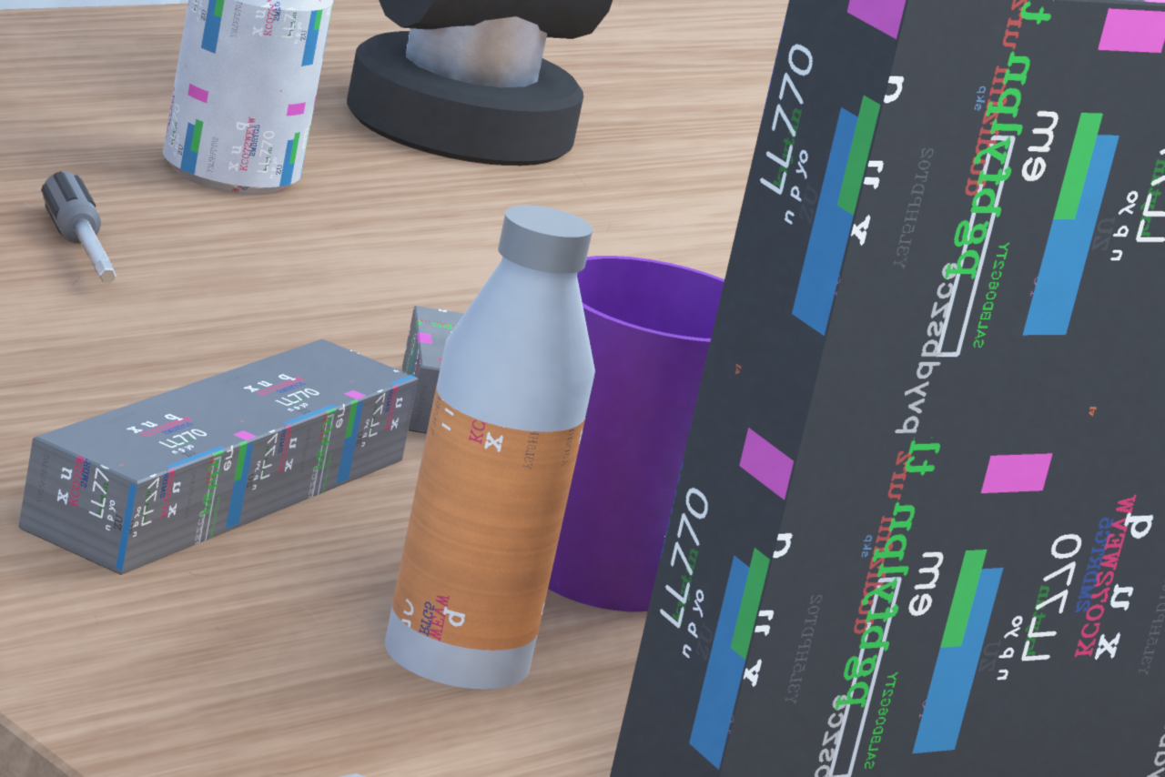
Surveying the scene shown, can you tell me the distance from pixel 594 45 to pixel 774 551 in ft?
3.377

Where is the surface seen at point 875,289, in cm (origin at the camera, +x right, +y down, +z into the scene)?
(8.7, -2.9, 103.7)

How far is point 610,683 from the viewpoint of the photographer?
123.0cm

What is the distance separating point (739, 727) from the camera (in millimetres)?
1081

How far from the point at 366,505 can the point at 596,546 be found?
105mm

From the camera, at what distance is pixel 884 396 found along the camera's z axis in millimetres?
1056

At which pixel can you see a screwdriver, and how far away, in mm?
(76, 217), 1537 mm

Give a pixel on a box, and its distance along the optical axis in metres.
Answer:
[215,454], 1.258 metres

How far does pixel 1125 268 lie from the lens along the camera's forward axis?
3.567 feet

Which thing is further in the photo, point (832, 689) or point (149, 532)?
point (149, 532)

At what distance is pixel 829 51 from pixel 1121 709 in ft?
0.888

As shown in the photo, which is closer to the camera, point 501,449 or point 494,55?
point 501,449

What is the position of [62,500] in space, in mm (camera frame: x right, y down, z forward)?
(-184, 40, 1237)

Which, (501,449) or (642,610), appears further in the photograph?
(642,610)

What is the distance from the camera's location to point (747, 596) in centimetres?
107.1

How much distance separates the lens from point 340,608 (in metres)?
1.243

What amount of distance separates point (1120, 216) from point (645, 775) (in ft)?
0.765

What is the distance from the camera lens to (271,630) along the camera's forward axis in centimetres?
121.4

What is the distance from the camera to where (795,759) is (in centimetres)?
109.9
